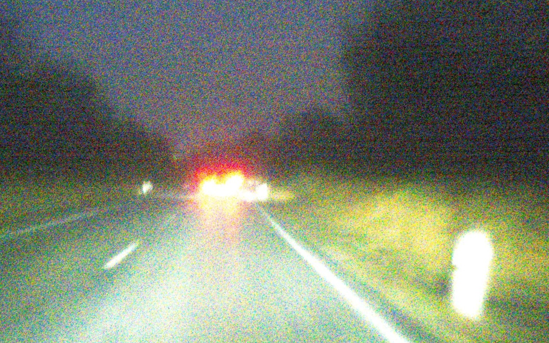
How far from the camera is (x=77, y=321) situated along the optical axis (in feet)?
23.8

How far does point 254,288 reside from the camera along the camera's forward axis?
31.8 ft

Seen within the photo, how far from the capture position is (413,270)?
485 inches

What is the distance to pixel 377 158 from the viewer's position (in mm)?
30988

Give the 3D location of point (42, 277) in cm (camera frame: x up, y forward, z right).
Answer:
(-154, 1031, -353)

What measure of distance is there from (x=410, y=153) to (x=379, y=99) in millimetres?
4837

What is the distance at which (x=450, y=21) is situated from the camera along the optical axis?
868 inches

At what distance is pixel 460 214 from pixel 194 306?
10.9m

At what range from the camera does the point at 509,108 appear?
18.3 meters

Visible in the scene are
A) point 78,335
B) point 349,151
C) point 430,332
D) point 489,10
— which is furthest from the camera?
point 349,151

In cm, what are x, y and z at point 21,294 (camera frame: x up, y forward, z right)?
(-150, 867, -325)

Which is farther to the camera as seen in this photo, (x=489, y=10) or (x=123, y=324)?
(x=489, y=10)

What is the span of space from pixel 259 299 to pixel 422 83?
1673 centimetres

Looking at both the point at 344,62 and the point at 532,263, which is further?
the point at 344,62

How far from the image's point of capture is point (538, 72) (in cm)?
1662

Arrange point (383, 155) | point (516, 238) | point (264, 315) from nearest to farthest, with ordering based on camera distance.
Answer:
point (264, 315) → point (516, 238) → point (383, 155)

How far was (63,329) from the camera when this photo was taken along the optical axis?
22.0 ft

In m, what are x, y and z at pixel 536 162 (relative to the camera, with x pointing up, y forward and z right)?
(0.20, 16.81, 6.24)

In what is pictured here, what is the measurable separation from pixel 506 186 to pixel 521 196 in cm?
145

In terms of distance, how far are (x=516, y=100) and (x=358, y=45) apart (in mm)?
14025

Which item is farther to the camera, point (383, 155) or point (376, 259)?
point (383, 155)

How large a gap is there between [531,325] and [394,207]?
15.9 meters

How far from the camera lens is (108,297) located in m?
8.70
